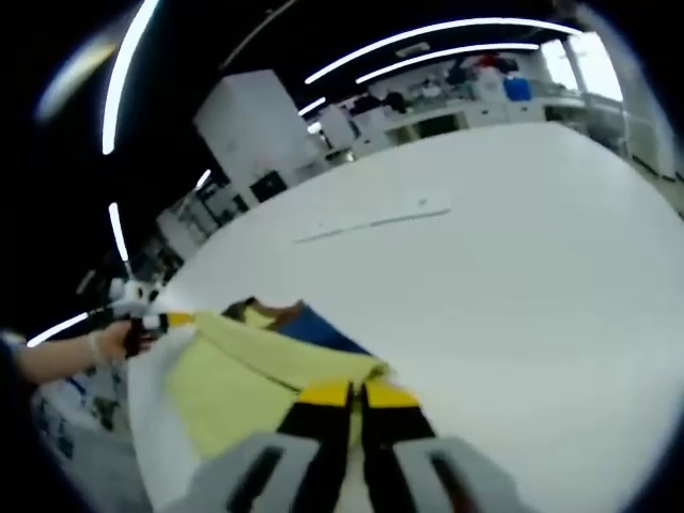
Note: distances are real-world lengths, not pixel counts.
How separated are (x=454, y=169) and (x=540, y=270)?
312 mm

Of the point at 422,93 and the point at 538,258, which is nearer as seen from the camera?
the point at 538,258

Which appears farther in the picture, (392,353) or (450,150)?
(450,150)

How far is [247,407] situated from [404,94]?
658.6 cm

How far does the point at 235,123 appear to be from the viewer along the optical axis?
209.8 centimetres

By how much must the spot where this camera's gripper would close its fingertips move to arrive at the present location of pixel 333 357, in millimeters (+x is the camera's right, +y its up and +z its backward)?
(-24, -2, -22)

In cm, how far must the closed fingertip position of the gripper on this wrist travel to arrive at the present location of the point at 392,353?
4.1

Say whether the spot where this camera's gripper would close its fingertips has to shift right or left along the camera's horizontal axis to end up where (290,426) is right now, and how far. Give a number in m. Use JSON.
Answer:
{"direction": "left", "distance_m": 0.035}

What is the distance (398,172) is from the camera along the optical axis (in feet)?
1.643

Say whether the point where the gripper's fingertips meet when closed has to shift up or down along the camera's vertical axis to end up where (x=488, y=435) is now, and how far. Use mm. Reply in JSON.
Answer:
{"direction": "down", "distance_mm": 36}

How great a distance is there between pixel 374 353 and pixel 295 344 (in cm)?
6.8

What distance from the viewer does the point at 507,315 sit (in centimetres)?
13.5

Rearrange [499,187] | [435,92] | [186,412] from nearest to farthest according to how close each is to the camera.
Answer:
1. [186,412]
2. [499,187]
3. [435,92]

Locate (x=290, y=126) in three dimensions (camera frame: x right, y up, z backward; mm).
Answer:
(-867, 2092, -2537)

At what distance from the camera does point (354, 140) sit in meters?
2.004

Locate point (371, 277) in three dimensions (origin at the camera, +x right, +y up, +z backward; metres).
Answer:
(0.021, -0.002, -0.245)

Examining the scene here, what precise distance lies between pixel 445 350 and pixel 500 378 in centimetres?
4.7

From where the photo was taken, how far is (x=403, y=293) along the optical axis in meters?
0.205

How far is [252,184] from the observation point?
2.453 m

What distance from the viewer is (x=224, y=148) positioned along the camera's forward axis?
2393mm

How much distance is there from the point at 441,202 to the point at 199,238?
6.350 metres

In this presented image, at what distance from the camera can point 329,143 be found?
2.232m

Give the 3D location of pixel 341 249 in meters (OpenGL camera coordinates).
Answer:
(-0.016, 0.039, -0.325)

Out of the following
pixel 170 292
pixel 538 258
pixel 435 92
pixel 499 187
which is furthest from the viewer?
pixel 435 92

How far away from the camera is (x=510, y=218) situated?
20.5 centimetres

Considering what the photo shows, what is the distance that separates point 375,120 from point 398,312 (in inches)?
92.28

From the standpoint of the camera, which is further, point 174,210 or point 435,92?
point 174,210
